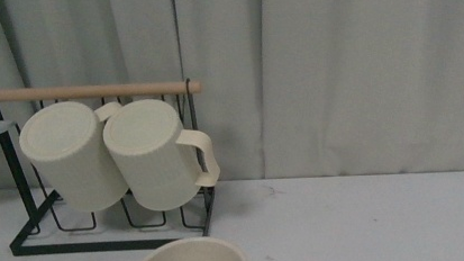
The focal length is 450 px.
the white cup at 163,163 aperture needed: 3.0 inches
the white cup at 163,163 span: 4.7 inches
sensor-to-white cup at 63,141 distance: 16.7 inches
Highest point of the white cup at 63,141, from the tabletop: 6.9 inches
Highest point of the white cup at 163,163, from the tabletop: 6.8 inches
